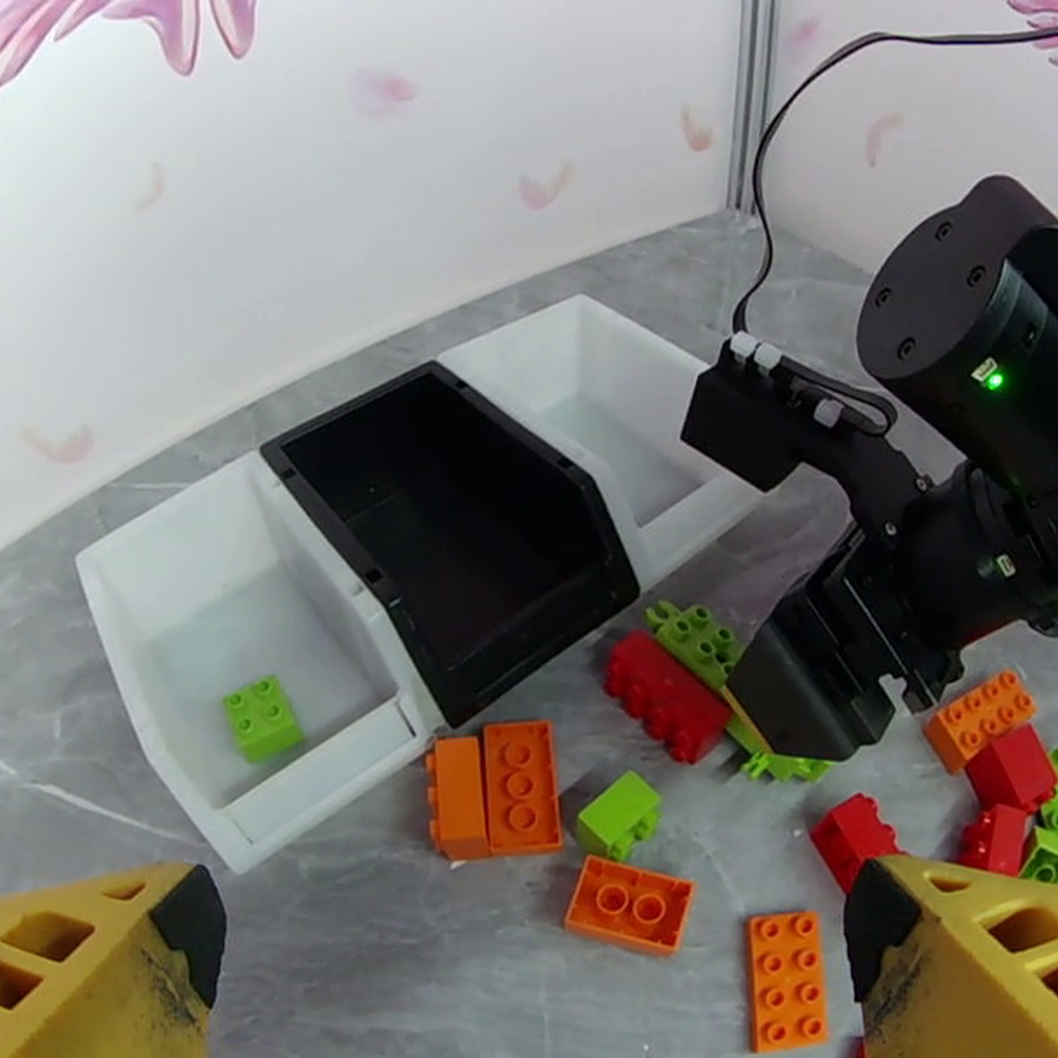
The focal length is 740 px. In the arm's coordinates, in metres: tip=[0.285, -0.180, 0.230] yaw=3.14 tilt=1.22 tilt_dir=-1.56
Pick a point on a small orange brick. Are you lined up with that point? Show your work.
Small orange brick: at (455, 757)
Where the gripper would land if it went straight down: (553, 1032)
Gap right in the image ≈ -0.042 m
Gap up in the image ≈ 0.120 m
Image right, in the arm's axes = (cos(yaw), sin(yaw)) = (cos(3.14), sin(3.14)) = (-1.000, 0.002)
Image up, in the arm's axes = (-sin(yaw), cos(yaw)) = (-0.002, -1.000)
Move = gap right · image right + gap up · image up = -0.042 · (-1.000, 0.002) + 0.120 · (-0.002, -1.000) = (0.042, -0.120) m
Goal = tip + move = (0.285, -0.180) + (0.042, -0.120) = (0.327, -0.300) m
Length of the move = √(0.042² + (-0.120)²) = 0.127 m
Lined up (within 0.02 m)? 0.127 ≥ 0.02, so no
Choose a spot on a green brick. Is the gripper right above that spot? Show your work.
Green brick: at (261, 717)
Where the gripper would land if it went straight down: (553, 1032)
Gap right in the image ≈ -0.141 m
Gap up in the image ≈ 0.143 m
Image right, in the arm's axes = (cos(yaw), sin(yaw)) = (cos(3.14), sin(3.14)) = (-1.000, 0.002)
Image up, in the arm's axes = (-sin(yaw), cos(yaw)) = (-0.002, -1.000)
Move = gap right · image right + gap up · image up = -0.141 · (-1.000, 0.002) + 0.143 · (-0.002, -1.000) = (0.141, -0.143) m
Goal = tip + move = (0.285, -0.180) + (0.141, -0.143) = (0.426, -0.323) m
Length of the move = √(0.141² + (-0.143)²) = 0.201 m
Lined up (within 0.02 m)? 0.201 ≥ 0.02, so no
